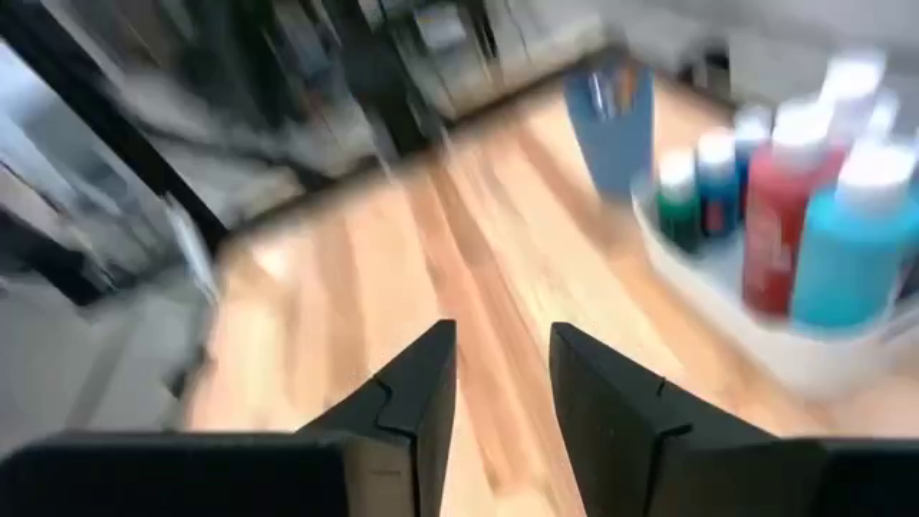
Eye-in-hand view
What's the sideways correction so the jaws line up with the cup at column 610, row 117? Give it in centimetres.
Answer:
For the cup at column 610, row 117: 12.8 centimeters right.
How far does the hand need to go straight ahead to be even with the cup at column 610, row 117? Give it in centimetres.
Answer:
About 35.7 centimeters, forward only.
Vertically, in the tool's frame, how far is it from the tool tip's line to the cup at column 610, row 117? Give it in centimetres.
Answer:
Moving 2.9 centimeters up aligns it.
